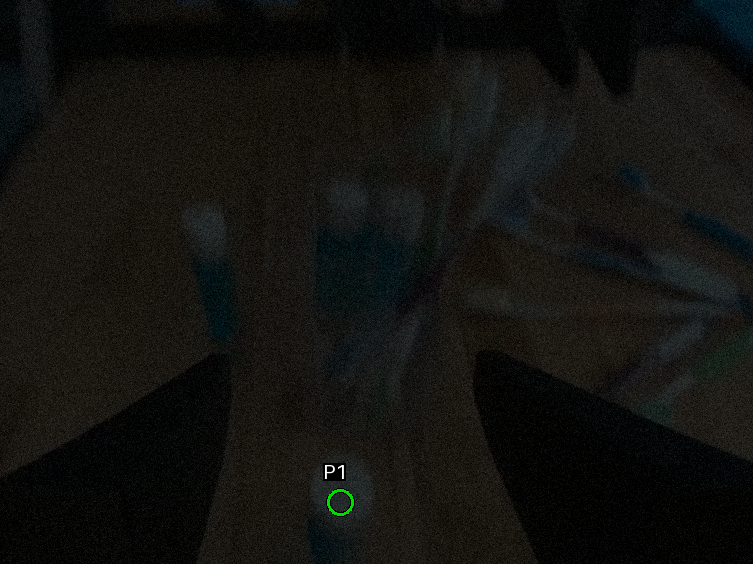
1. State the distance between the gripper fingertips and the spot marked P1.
3.3 inches.
